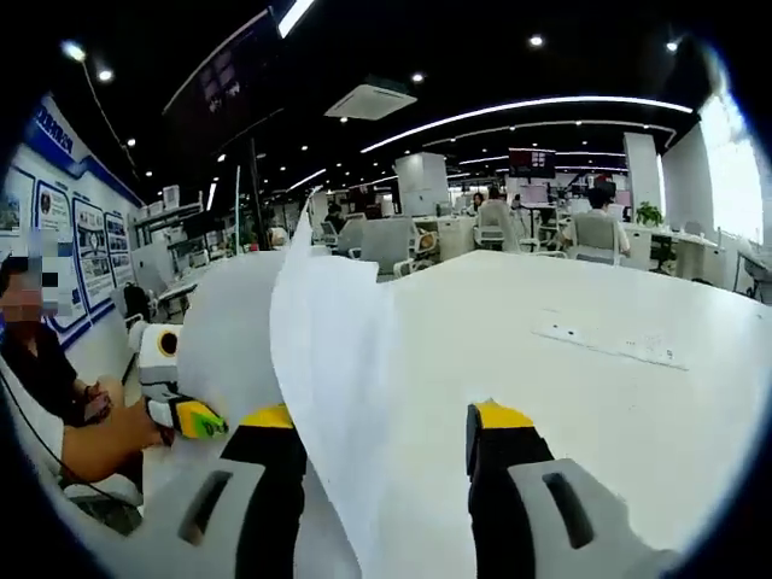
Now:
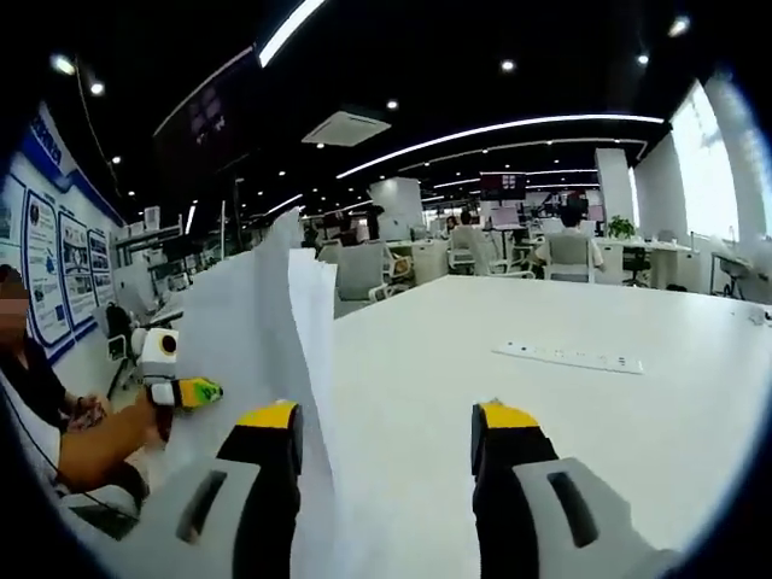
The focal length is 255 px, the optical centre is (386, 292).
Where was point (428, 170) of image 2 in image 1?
[454, 146]
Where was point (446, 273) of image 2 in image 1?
[474, 249]
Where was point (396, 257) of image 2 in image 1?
[421, 232]
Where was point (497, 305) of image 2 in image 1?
[533, 284]
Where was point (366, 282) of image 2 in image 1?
[391, 257]
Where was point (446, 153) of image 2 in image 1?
[473, 129]
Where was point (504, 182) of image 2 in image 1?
[534, 160]
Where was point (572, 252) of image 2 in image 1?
[598, 235]
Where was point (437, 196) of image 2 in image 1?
[462, 172]
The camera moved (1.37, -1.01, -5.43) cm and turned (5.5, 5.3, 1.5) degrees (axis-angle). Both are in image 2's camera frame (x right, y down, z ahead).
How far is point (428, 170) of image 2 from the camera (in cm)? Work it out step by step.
In image 1: (454, 146)
Lens distortion: too large to triangulate
Depth ≈ 531.7 cm
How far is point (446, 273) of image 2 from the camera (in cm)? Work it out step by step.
In image 1: (474, 249)
Lens distortion: small
Without the rotation = (474, 249) rotated by (-5.5, -5.3, -1.5) degrees = (447, 273)
Parallax in x = 447 − 446 = 1 px, too small to triangulate
Depth ≈ 380.9 cm
